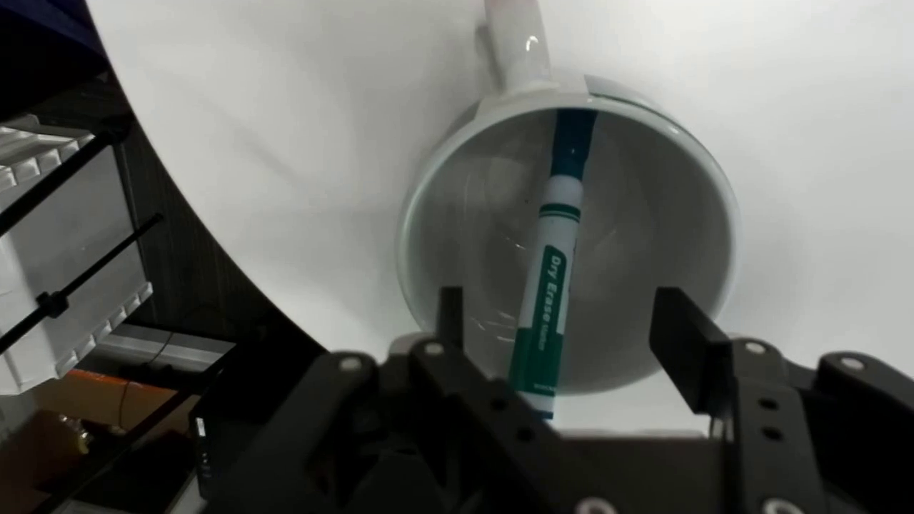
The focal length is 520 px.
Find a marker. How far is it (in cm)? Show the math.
Position in the image: (549, 292)
Edges: (531, 260), (571, 266)
Apparent size = sqrt((571 - 531)**2 + (266 - 260)**2) = 40 px
Real size ~ 1.6 cm
Depth = focal length * real size / apparent size = 520 * 1.6 / 40 = 20.8 cm
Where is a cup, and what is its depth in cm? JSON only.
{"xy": [727, 213], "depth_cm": 16.7}
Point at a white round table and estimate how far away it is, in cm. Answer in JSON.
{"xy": [285, 193], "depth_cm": 29.1}
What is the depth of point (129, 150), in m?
1.140
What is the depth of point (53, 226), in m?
1.005
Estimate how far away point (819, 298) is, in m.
0.283
